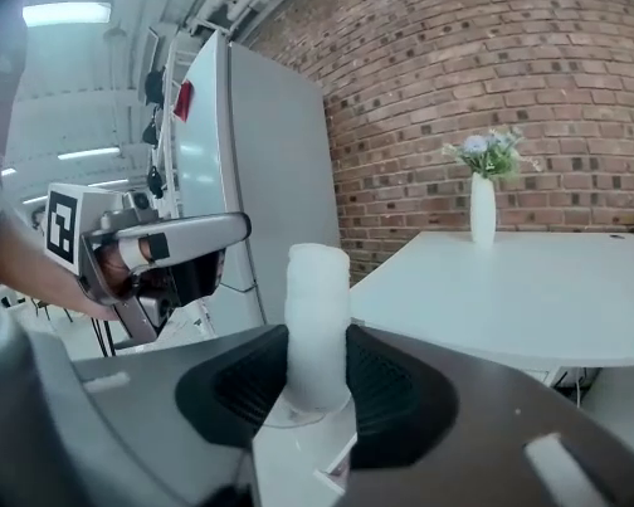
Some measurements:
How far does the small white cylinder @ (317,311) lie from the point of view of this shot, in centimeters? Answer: I'd say 9.9 centimeters.
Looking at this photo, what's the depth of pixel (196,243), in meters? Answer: It's about 0.128 meters away.
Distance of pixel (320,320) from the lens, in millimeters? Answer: I'd say 99 millimeters.
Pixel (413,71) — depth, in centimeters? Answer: Pixel (413,71) sits about 51.0 centimeters away.
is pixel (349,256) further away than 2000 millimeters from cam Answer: Nope
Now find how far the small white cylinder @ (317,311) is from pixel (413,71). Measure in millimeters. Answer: Best guess: 938 millimeters.
